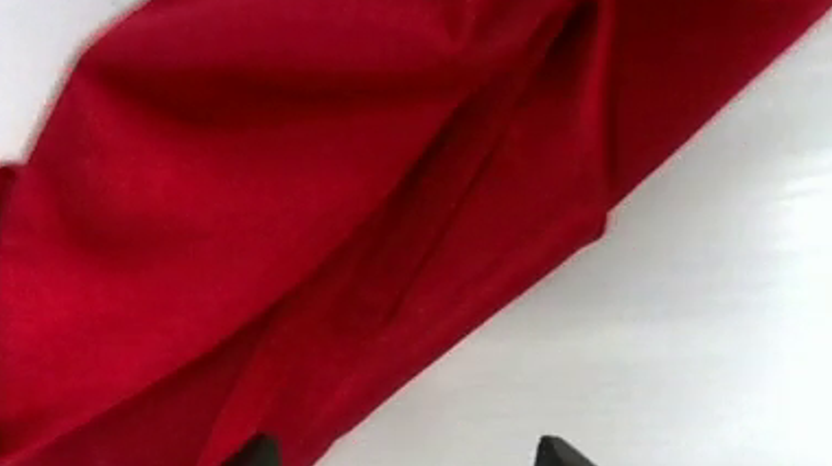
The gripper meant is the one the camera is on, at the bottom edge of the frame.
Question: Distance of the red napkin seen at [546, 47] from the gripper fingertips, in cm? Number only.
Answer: 7.7

